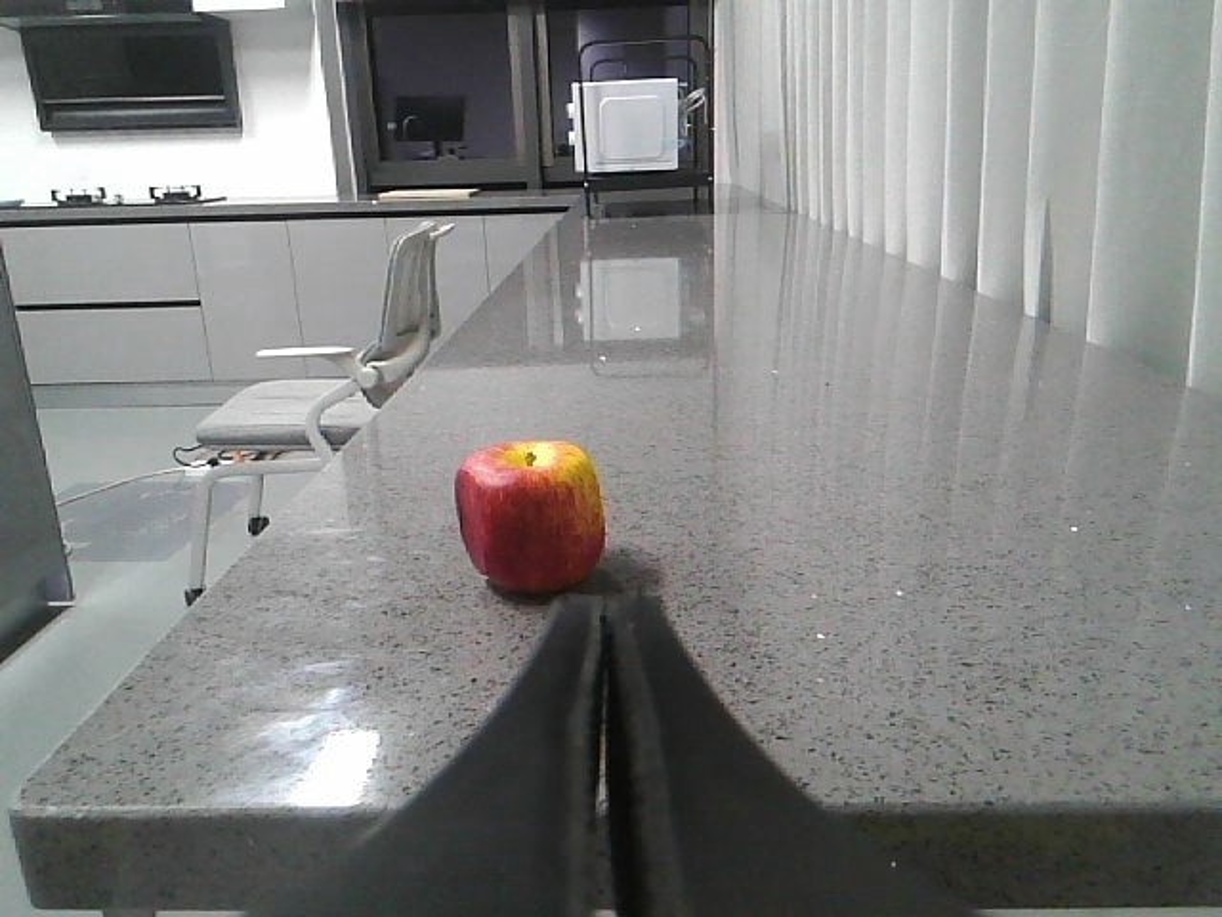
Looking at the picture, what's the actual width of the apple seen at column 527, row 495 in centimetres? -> 6.7 centimeters, roughly.
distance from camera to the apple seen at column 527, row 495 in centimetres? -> 42.6 centimeters or so.
